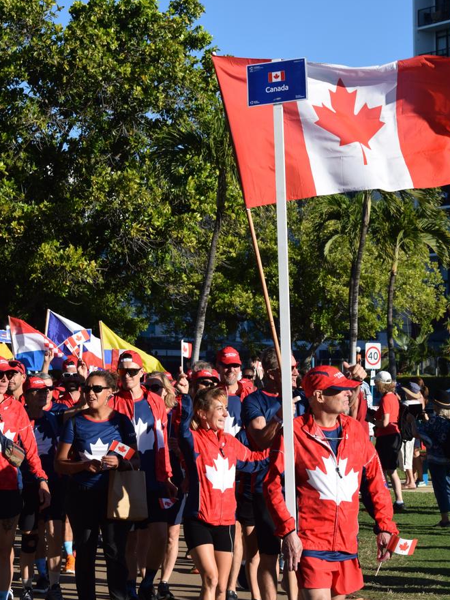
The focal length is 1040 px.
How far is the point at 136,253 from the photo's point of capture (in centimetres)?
2816

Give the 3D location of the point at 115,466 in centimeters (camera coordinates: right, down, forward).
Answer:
(-79, 121, 752)

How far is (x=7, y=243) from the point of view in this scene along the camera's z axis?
2628 centimetres

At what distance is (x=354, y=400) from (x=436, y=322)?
60.4 metres

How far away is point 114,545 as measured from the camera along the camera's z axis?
762cm

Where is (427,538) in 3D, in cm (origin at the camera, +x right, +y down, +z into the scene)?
(236, 278, 1208)

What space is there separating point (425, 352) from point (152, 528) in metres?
52.2

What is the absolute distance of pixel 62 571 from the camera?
10.4 metres

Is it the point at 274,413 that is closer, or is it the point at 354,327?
the point at 274,413

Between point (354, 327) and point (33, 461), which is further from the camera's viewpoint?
point (354, 327)

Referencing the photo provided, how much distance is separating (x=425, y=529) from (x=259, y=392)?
607 cm

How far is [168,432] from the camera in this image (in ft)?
29.4

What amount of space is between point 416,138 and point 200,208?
18.2m

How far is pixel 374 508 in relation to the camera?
560 centimetres

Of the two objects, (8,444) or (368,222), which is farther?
(368,222)

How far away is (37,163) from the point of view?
1080 inches

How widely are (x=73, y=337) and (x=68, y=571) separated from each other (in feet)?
25.1

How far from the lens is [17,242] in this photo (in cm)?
2636

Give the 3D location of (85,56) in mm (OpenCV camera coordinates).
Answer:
(-3496, -6112, 25974)

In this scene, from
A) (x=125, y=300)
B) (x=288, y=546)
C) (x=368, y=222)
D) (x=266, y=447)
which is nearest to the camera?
(x=288, y=546)

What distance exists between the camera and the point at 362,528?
13.1m

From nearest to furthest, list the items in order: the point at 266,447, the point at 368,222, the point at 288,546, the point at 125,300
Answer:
the point at 288,546 → the point at 266,447 → the point at 368,222 → the point at 125,300

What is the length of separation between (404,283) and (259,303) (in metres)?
7.17
